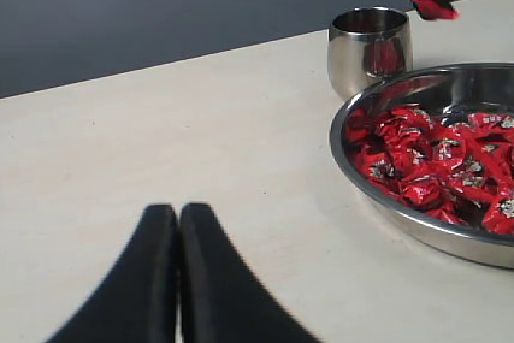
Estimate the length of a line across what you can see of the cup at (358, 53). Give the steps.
True size ≈ 7.6 cm
Endpoints: (328, 55), (410, 50)
Apparent size = √((410 - 328)² + (55 - 50)²) = 82 px
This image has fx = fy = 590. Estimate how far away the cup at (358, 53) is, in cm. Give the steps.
Depth = focal length · true size / apparent size = 590 · 7.6 / 82 = 54.7 cm
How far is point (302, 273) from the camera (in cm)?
39.7
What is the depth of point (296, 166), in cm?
50.7
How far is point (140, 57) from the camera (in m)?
0.984
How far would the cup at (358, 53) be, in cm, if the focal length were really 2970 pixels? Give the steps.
Depth = focal length · true size / apparent size = 2970 · 7.6 / 82 = 275.3 cm
